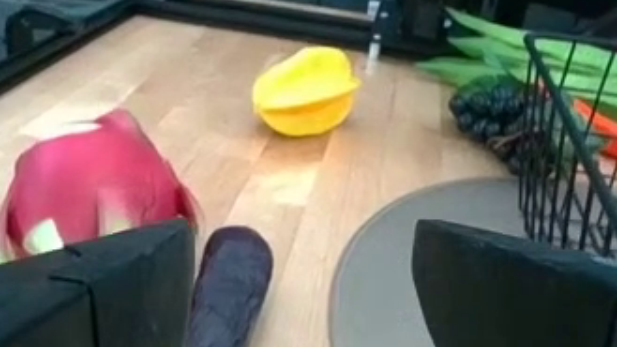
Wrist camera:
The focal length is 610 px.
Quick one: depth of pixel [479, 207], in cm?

45.6 cm

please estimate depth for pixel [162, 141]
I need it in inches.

18.9 in

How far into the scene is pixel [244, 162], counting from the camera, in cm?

46.8 cm

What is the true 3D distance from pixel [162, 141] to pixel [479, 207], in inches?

9.7 in

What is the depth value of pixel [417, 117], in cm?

59.2 cm

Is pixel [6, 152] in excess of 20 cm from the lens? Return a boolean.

true

